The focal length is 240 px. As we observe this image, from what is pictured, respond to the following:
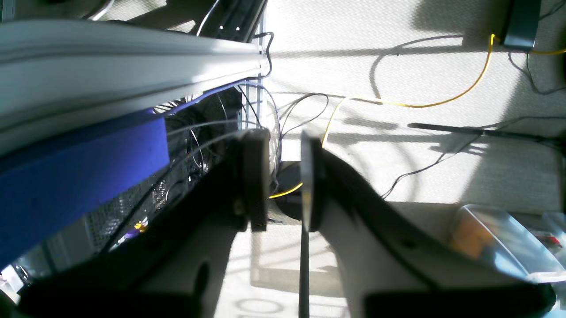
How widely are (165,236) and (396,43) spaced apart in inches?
30.83

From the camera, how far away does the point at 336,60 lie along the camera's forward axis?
710 millimetres

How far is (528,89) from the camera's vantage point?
2.305ft

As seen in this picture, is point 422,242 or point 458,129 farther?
point 458,129

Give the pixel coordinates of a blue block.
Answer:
[79, 163]

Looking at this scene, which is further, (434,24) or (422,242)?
(434,24)

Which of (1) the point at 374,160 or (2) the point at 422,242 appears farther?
(1) the point at 374,160

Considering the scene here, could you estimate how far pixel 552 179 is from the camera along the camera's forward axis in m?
0.808

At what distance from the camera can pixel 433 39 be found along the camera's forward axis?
662 mm

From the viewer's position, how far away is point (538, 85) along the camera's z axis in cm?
69.8

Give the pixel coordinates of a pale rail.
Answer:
[124, 57]

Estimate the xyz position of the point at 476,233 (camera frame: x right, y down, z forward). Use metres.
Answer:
(0.652, 0.251, 0.811)

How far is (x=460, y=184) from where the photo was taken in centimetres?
84.2

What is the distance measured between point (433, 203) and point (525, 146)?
1.081 ft

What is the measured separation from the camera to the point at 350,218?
7.1 centimetres

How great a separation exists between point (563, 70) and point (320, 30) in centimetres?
70.7

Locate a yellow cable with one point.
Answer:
(422, 106)

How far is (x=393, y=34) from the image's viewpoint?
66.4 cm

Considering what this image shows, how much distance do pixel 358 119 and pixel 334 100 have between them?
0.326 feet

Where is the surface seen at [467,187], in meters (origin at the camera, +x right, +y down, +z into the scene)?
(0.646, 0.100, 0.844)
